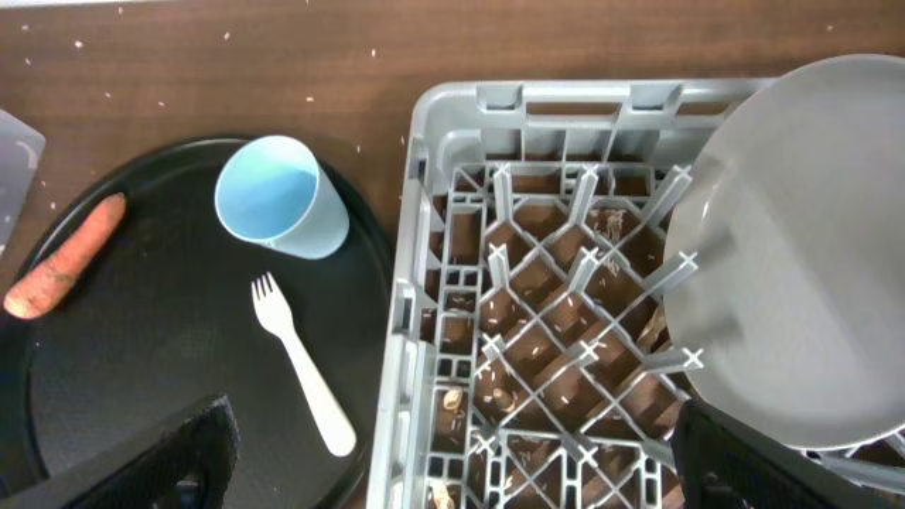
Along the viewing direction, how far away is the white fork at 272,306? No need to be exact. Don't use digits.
Thirty-seven centimetres.
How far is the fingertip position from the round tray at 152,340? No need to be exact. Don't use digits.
Thirty-eight centimetres.
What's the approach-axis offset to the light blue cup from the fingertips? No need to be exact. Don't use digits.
Twenty-seven centimetres.
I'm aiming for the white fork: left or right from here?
Left.
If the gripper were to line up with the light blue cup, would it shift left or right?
Left.
